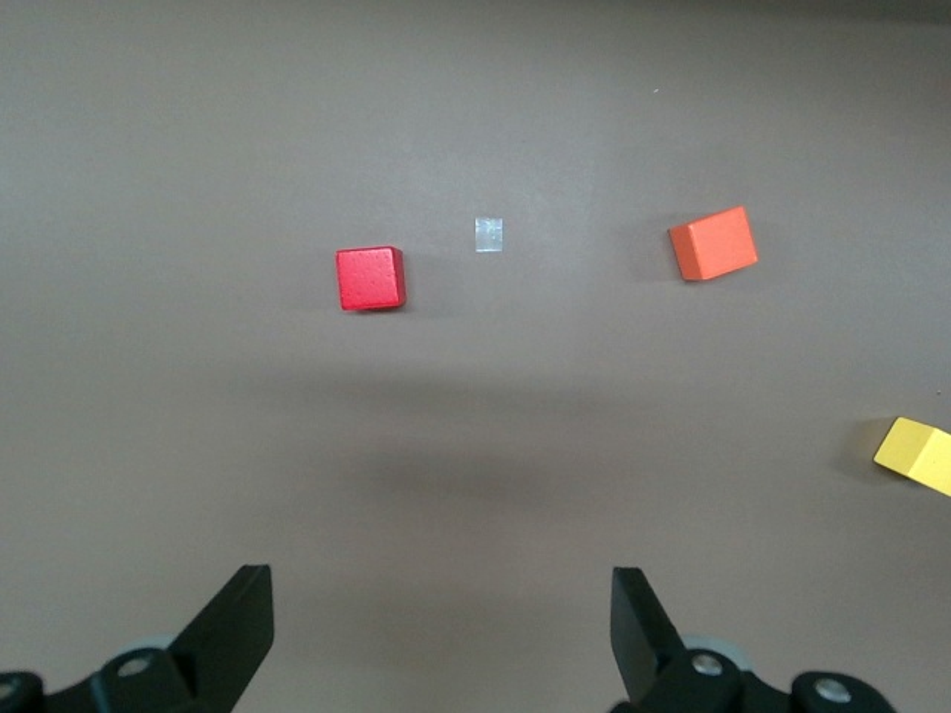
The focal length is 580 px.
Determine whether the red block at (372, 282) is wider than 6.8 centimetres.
no
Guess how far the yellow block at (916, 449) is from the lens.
52.3 centimetres
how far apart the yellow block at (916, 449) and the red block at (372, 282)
51.2 centimetres
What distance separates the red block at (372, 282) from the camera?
47.5 centimetres
